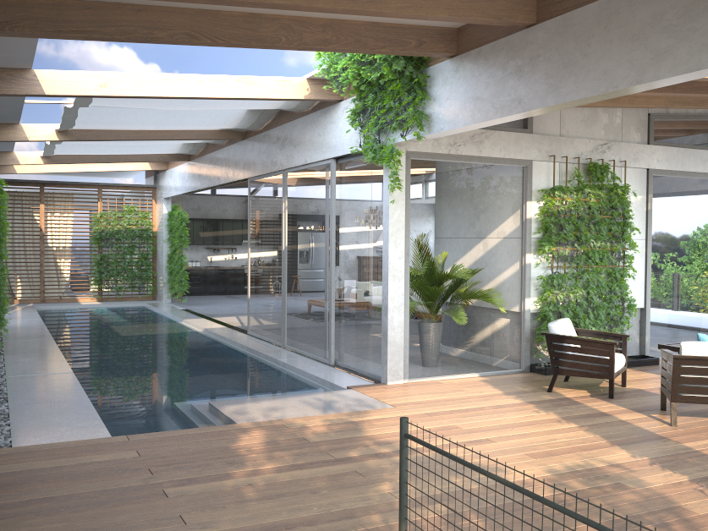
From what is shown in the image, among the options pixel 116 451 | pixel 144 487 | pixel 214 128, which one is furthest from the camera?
pixel 214 128

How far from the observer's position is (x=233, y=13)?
623 centimetres

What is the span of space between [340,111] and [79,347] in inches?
228

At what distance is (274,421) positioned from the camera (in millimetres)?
6731

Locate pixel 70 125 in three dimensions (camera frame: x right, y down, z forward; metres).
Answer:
(-4.18, -2.06, 11.19)

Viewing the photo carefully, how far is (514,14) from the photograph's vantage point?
601 centimetres

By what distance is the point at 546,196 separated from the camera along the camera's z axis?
9265 mm

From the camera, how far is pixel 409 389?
8218 mm

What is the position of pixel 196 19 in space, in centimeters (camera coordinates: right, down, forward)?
(-127, -199, 610)

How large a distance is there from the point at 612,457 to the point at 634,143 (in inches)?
225

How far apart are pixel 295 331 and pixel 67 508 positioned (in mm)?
6648

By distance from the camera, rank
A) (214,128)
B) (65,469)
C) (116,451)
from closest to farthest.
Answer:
1. (65,469)
2. (116,451)
3. (214,128)

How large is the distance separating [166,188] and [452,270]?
12302 millimetres

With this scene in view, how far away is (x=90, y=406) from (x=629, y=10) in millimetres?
5911

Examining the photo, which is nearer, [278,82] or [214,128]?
[278,82]

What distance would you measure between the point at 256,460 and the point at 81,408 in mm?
2572

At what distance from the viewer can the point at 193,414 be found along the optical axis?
24.2 ft

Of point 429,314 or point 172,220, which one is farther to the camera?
point 172,220

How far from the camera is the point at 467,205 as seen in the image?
8931 mm

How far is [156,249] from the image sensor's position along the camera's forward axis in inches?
811

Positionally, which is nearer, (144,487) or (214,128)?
(144,487)

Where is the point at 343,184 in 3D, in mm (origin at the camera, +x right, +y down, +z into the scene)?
(-130, -1049, 9748)

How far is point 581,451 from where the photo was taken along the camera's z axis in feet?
19.0
